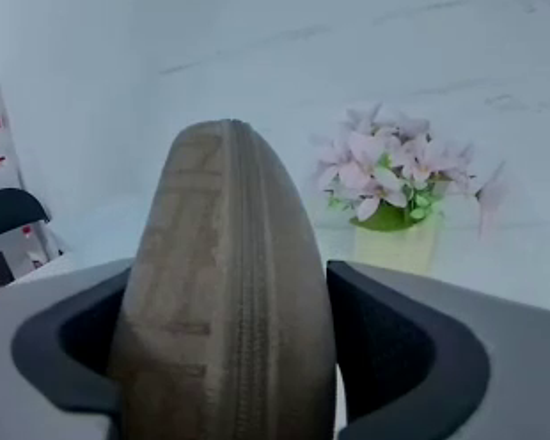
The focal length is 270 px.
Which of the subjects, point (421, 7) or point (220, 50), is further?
point (220, 50)

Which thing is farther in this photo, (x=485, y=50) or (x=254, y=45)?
(x=254, y=45)

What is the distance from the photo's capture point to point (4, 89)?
0.81 metres

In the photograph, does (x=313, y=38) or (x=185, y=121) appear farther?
(x=185, y=121)

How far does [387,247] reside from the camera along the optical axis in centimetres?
29.9

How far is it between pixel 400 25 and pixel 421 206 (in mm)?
230

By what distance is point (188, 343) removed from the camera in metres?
0.07

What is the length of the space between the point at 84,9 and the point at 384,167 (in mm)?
761

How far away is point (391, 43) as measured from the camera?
282 mm

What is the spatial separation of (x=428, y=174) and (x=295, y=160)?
0.22 m

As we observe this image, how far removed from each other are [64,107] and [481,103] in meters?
0.99

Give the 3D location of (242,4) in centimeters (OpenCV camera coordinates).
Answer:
(-4.5, -32.5, 31.7)

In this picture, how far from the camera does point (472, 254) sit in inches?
13.63

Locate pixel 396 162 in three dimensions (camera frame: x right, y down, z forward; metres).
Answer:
(0.118, -0.050, 0.247)

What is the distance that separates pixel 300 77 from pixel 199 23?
0.683ft

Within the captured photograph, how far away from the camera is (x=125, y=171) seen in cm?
61.0

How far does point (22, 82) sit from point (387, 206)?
129.0cm

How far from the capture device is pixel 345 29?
0.29m

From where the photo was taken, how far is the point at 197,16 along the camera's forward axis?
13.81 inches

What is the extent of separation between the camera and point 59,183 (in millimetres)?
827

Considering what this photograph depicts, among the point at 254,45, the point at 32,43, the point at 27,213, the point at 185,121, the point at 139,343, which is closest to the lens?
the point at 139,343

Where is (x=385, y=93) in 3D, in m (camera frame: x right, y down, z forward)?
(0.153, -0.159, 0.318)

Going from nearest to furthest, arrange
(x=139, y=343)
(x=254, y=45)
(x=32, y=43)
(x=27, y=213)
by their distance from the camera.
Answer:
(x=139, y=343) → (x=254, y=45) → (x=32, y=43) → (x=27, y=213)
